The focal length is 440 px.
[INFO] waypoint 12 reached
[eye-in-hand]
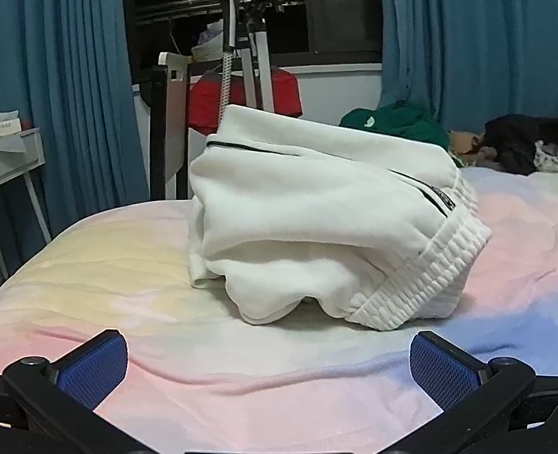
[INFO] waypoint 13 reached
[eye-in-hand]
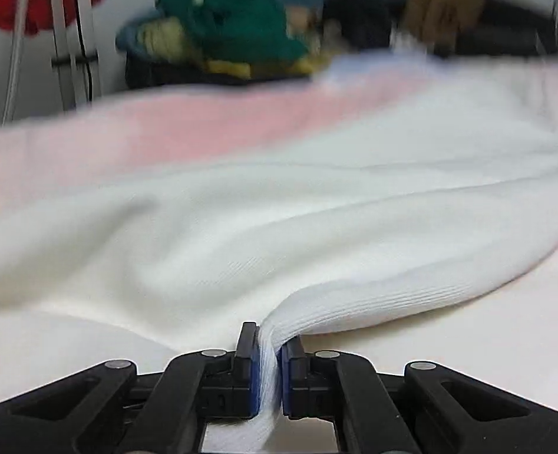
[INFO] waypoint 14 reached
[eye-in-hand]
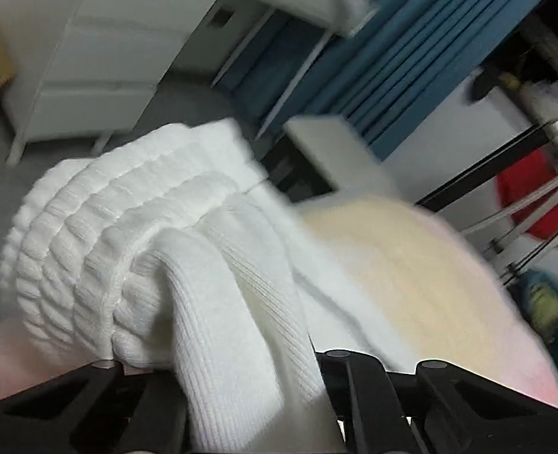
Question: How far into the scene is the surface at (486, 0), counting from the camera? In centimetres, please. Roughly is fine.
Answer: approx. 140 cm

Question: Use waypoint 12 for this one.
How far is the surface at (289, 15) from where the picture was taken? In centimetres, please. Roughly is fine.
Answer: approx. 186 cm

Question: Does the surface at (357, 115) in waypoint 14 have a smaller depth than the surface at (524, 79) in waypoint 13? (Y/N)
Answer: N

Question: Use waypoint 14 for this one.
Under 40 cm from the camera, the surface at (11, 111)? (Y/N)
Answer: N

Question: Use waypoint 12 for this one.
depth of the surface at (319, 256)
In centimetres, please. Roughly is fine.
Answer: approx. 36 cm

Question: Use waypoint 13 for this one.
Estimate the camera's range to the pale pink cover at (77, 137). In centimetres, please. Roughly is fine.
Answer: approx. 32 cm

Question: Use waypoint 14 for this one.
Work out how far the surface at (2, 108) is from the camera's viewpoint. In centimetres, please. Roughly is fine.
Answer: approx. 106 cm

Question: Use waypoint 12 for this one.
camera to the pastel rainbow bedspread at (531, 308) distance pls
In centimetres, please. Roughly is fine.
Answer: approx. 37 cm

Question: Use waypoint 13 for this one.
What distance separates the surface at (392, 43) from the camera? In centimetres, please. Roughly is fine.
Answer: approx. 127 cm

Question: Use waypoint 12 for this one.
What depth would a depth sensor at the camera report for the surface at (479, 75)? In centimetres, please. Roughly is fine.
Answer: approx. 168 cm

